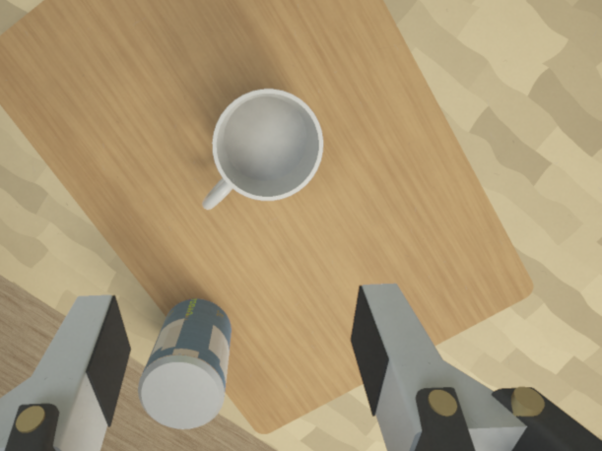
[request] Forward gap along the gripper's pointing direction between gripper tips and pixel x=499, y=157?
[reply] It's 280 millimetres.
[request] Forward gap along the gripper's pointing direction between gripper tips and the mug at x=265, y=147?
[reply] It's 287 millimetres.
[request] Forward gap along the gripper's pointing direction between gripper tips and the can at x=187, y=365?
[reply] It's 135 millimetres.
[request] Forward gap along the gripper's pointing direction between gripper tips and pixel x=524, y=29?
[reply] It's 316 millimetres.
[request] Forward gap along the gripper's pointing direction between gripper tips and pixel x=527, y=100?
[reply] It's 296 millimetres.
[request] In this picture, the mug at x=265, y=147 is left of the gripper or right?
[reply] From what I can see, right.
